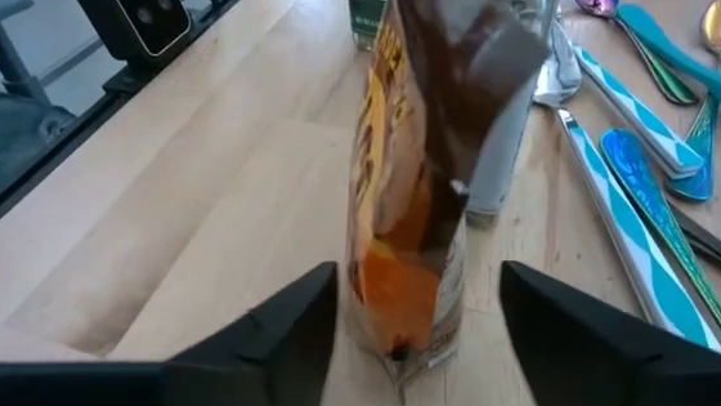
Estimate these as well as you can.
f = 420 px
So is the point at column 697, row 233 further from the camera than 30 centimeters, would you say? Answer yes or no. No
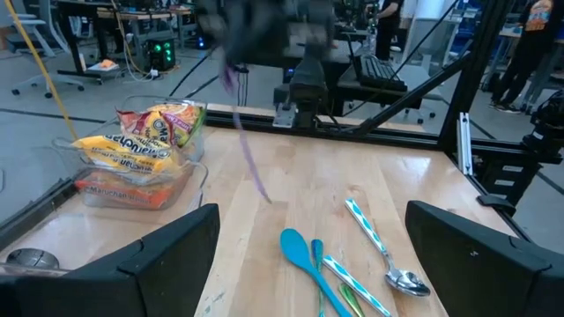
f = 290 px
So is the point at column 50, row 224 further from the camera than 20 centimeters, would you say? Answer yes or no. Yes
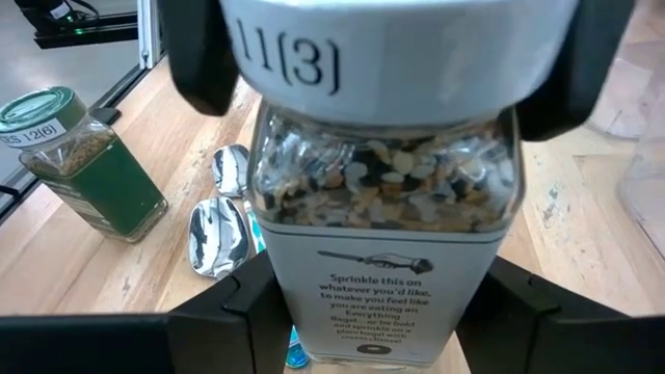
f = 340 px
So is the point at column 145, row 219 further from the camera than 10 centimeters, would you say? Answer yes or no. Yes
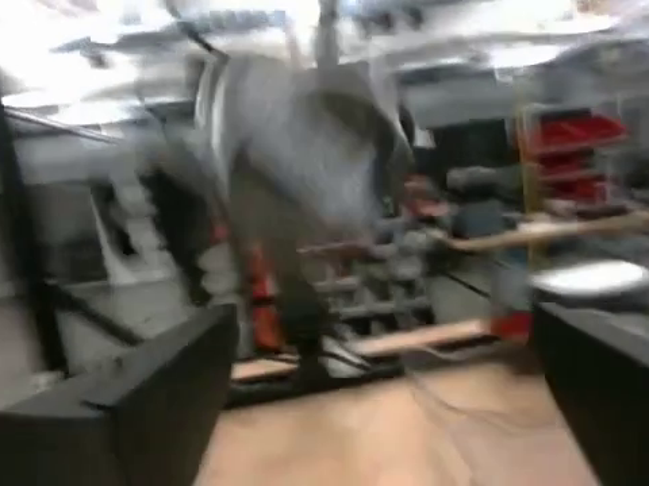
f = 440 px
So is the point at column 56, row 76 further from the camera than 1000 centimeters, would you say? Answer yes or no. No
